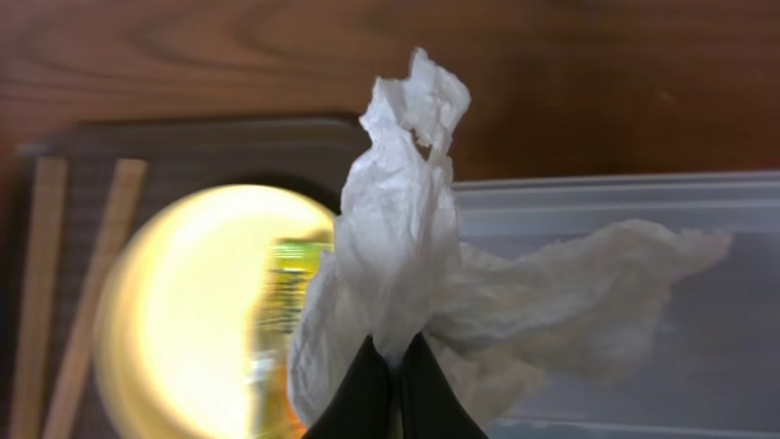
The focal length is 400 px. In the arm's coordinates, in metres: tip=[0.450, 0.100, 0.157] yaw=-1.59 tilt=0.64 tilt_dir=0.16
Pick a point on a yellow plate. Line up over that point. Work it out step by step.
Yellow plate: pixel (183, 292)
Going straight down, the gripper lands at: (419, 322)
Error right in the image ≈ -0.162 m
Error up in the image ≈ 0.017 m
Image right, in the arm's axes = (cos(yaw), sin(yaw)) = (cos(-1.59), sin(-1.59)) = (-0.019, -1.000)
Image up, in the arm's axes = (-sin(yaw), cos(yaw)) = (1.000, -0.019)
Move = error right · image right + error up · image up = -0.162 · (-0.019, -1.000) + 0.017 · (1.000, -0.019) = (0.020, 0.162) m
New position = tip + move = (0.450, 0.100) + (0.020, 0.162) = (0.470, 0.262) m
Distance to move = √(0.020² + 0.162²) = 0.163 m
Lined up before the move (within 0.02 m)? 0.163 ≥ 0.02, so no
